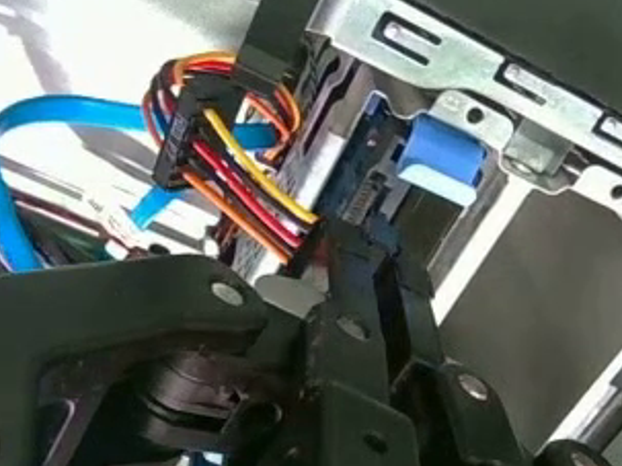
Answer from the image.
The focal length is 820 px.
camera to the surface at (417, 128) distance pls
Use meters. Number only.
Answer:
0.169
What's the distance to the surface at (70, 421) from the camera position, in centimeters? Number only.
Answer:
9.7
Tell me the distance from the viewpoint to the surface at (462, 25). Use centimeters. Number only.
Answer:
14.6
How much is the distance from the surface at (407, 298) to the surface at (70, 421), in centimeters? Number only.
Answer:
6.5
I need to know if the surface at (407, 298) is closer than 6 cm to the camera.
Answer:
no
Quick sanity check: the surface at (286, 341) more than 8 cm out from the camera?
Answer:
yes
